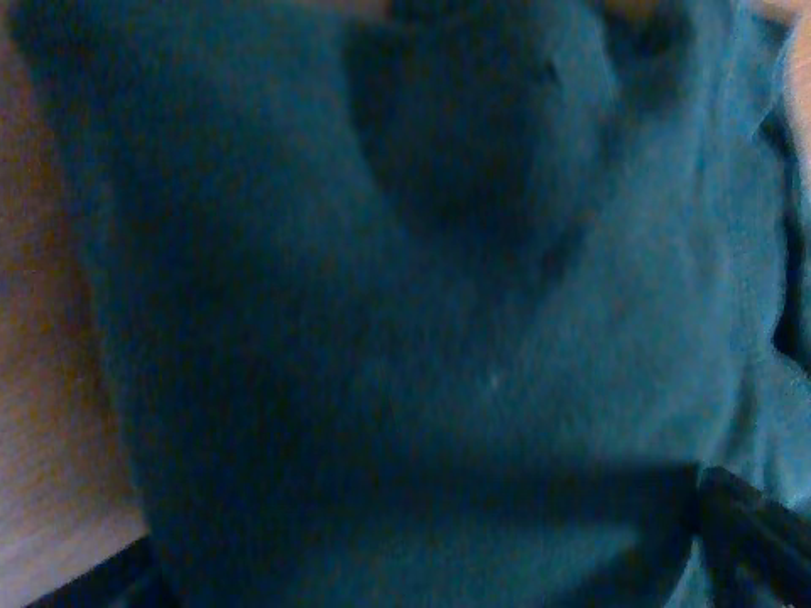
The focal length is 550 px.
Prompt: How much do I need to move up or down, in my own frame, to center the gripper on the cloth @ (480, 293)? Answer in millimetres.
Response: up by 32

Prompt: How far to go forward till I'm level with the cloth @ (480, 293)? Answer in millimetres.
Response: 15

